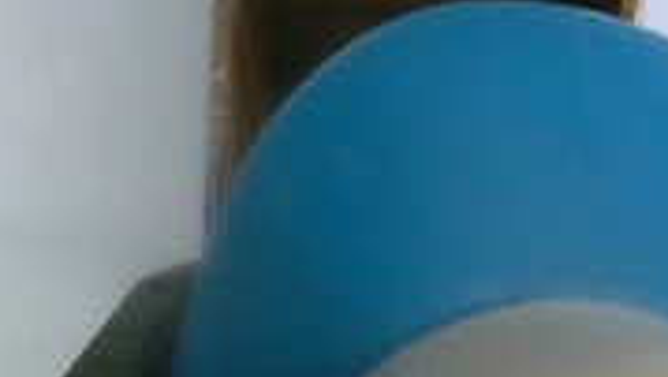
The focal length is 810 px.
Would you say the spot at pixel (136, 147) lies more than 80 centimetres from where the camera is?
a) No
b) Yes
a
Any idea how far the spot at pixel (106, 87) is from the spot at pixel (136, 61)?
1.8 centimetres
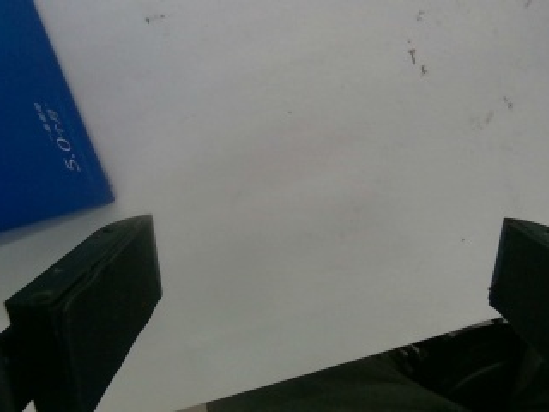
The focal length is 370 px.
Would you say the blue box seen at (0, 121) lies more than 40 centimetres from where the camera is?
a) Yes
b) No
b
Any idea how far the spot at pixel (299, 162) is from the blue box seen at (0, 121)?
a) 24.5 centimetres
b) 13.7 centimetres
b
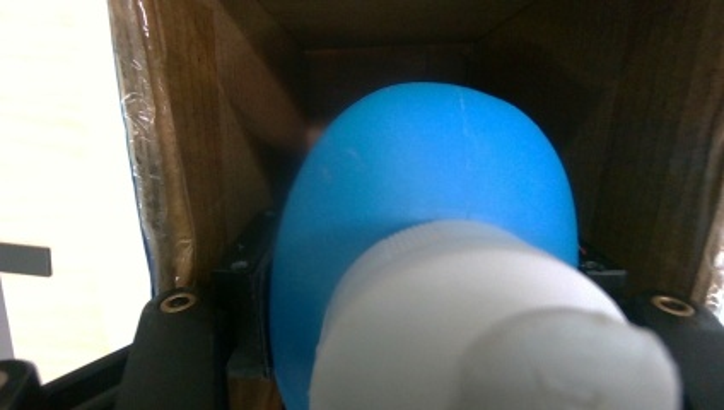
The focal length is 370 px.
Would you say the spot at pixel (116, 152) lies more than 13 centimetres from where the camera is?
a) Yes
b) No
a
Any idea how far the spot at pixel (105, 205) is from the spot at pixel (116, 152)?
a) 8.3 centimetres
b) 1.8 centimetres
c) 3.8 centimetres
c
